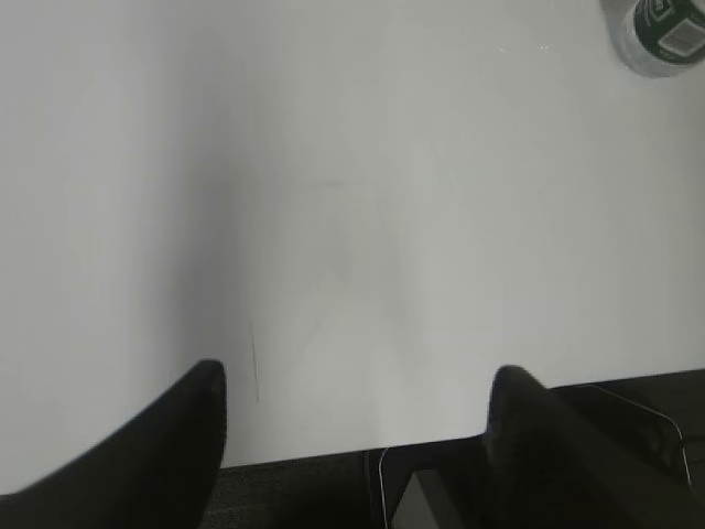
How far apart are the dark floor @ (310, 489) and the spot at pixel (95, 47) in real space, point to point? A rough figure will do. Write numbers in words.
Eight hundred eighty-four millimetres.
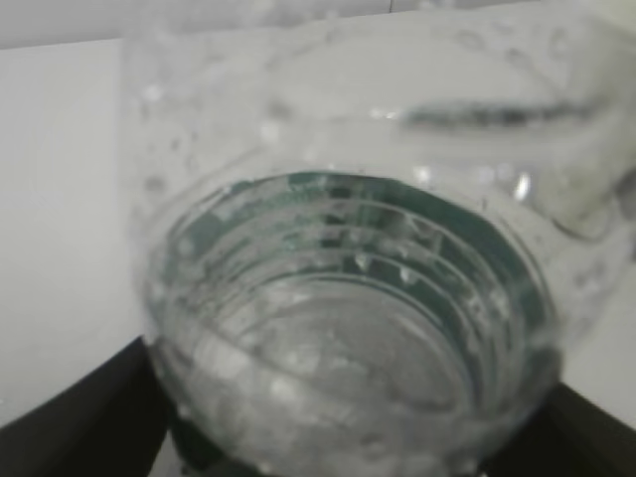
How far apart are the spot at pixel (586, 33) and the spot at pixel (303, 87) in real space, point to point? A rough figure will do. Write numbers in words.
Three hundred four millimetres.
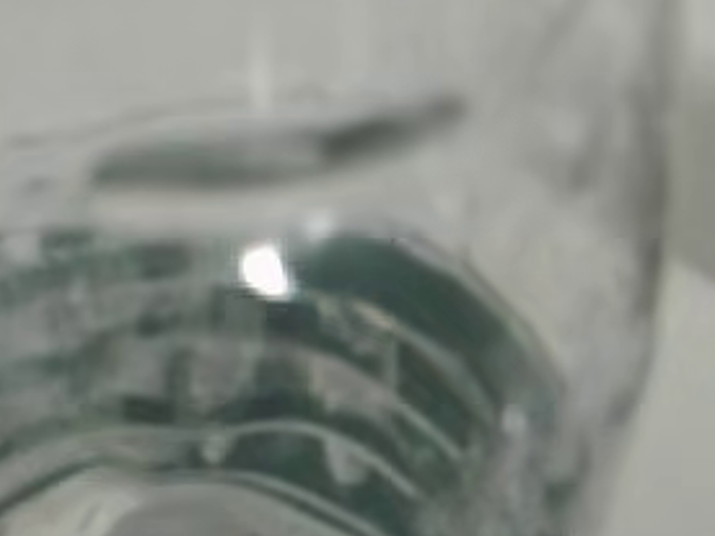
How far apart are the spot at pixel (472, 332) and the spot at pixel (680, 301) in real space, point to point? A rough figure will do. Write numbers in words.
Forty-one millimetres.
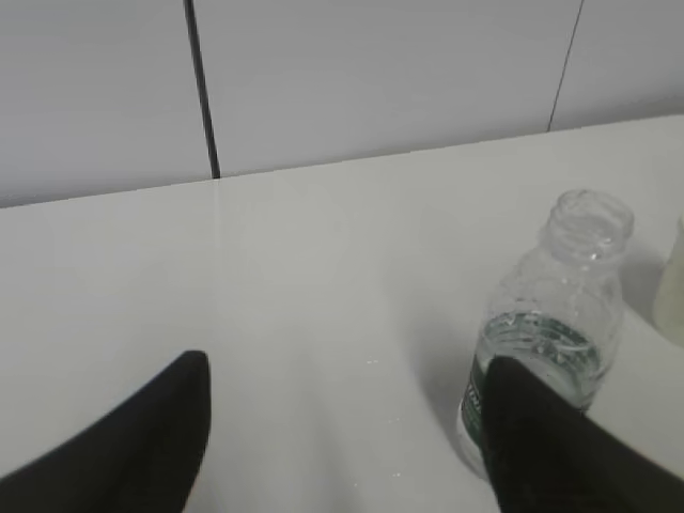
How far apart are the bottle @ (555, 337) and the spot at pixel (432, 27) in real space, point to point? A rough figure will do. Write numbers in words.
Three hundred ninety-two millimetres.
